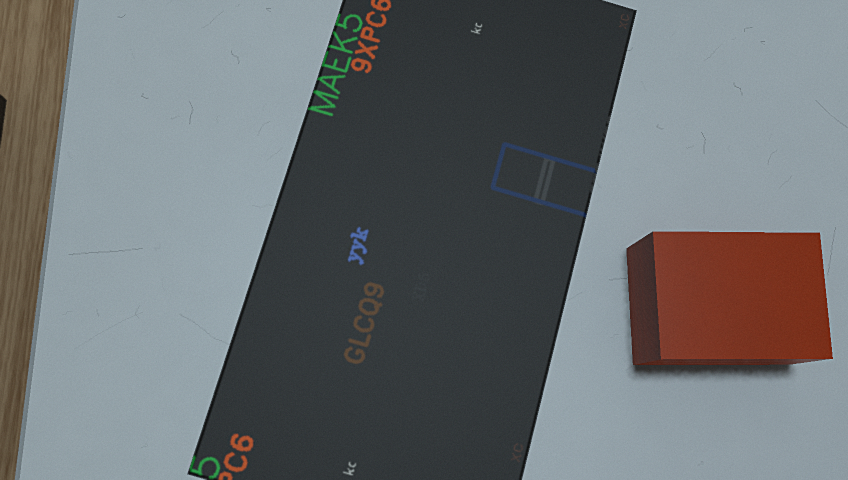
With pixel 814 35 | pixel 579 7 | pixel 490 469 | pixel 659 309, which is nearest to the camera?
pixel 490 469

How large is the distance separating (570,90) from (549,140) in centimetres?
1.3

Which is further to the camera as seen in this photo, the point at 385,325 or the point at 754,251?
the point at 754,251

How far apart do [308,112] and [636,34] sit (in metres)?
0.139

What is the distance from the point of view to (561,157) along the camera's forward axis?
19.0 cm

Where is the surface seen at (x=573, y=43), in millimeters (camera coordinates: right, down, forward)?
(33, -43, 196)

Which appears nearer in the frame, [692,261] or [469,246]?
[469,246]

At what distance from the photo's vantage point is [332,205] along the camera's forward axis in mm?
184

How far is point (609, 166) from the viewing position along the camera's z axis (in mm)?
273

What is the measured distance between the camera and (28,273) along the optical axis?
1.039 metres

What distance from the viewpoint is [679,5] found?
0.940 feet

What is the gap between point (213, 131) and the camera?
0.265 m

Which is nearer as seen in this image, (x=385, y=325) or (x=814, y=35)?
(x=385, y=325)

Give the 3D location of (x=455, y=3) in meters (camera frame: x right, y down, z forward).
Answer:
(0.007, -0.052, 0.195)

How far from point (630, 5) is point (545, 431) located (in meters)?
0.138

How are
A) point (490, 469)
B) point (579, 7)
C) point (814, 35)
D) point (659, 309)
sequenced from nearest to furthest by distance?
point (490, 469) < point (579, 7) < point (659, 309) < point (814, 35)

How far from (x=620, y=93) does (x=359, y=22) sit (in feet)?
0.377

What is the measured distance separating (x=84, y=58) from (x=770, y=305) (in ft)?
0.696

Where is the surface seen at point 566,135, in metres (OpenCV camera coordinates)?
(0.031, -0.023, 0.191)

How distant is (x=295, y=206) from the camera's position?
0.600 ft

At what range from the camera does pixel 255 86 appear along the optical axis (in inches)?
10.61

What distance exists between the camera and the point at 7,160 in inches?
41.89

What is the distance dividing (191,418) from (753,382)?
0.538 feet
